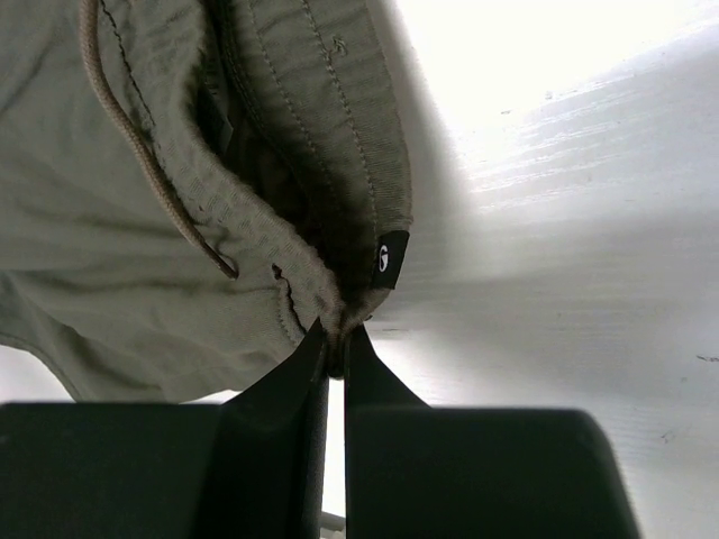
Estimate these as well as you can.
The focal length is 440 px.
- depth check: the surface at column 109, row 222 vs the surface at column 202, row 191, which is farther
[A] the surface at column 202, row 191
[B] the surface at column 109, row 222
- [B]
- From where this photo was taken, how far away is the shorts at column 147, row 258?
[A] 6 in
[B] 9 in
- [B]
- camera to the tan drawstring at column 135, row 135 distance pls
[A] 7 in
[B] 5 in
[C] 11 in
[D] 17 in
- [A]
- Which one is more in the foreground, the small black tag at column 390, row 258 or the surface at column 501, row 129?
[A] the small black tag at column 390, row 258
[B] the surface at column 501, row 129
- [B]
